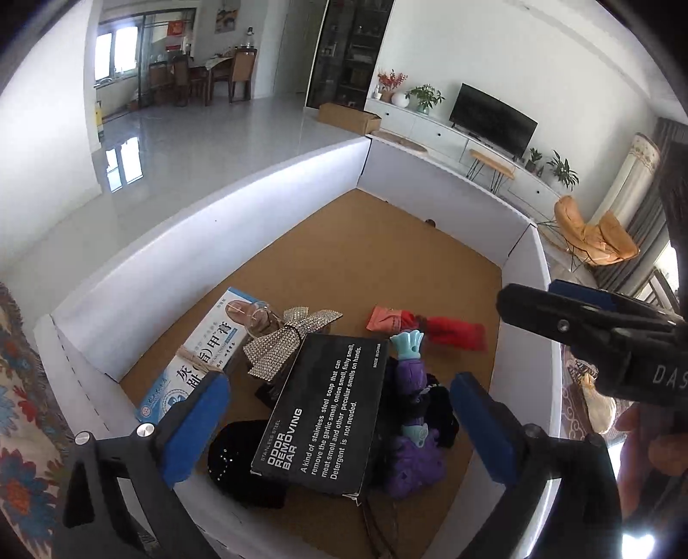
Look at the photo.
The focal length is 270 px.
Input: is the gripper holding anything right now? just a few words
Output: no, its jaws are open and empty
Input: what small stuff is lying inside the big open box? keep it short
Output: black odor removing bar box, blue and white box, sparkly bow, red packet, purple and teal toy-like item, black fabric items
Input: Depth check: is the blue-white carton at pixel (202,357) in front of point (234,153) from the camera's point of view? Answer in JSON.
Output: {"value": true}
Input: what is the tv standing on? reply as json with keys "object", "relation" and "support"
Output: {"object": "tv", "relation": "on", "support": "long white cabinet"}
